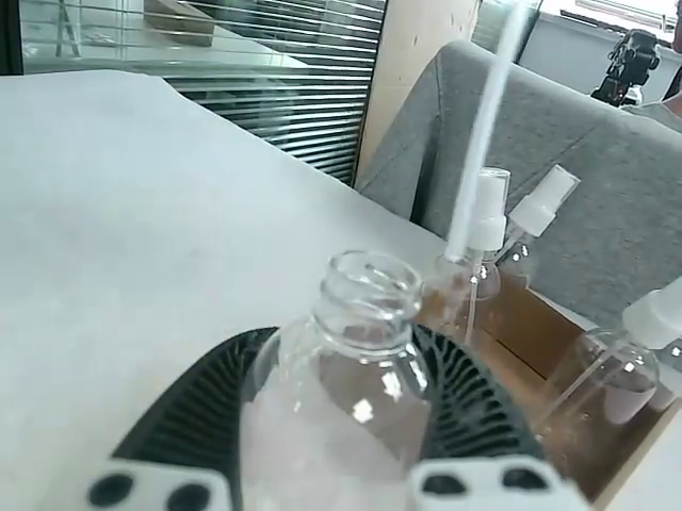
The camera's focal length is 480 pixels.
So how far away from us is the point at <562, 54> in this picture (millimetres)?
approximately 2000 millimetres
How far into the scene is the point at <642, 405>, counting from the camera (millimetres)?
approximately 225 millimetres
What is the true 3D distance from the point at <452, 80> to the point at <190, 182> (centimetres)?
approximately 27.1 centimetres
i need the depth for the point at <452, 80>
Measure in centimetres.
approximately 46.4 centimetres
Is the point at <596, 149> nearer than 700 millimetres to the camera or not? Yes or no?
yes
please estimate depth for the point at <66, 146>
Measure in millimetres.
approximately 455 millimetres
